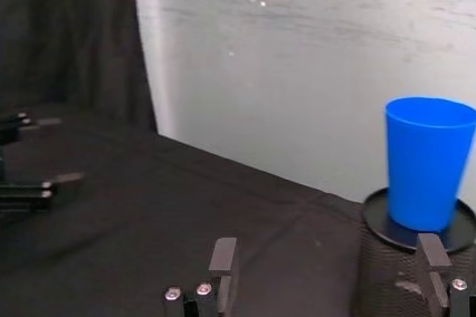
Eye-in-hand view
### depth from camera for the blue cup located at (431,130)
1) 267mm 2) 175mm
1)

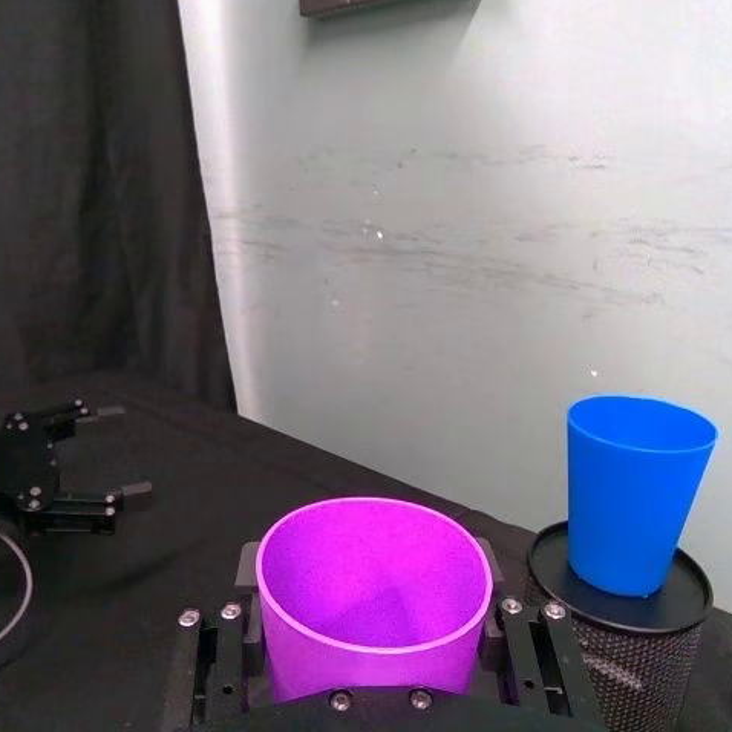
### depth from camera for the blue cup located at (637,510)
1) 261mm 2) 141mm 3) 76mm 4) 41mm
1)

